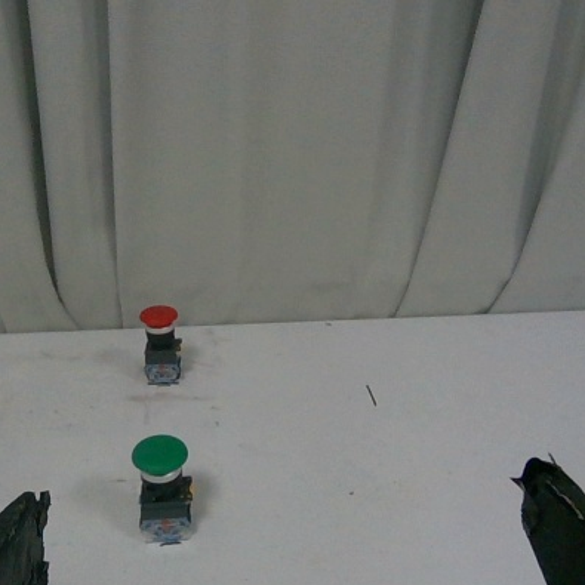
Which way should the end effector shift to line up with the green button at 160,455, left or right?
Left.
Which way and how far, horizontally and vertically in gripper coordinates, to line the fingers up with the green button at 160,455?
Left by 1.8 inches, down by 7.3 inches.
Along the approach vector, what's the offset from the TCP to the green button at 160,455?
About 9.4 inches.
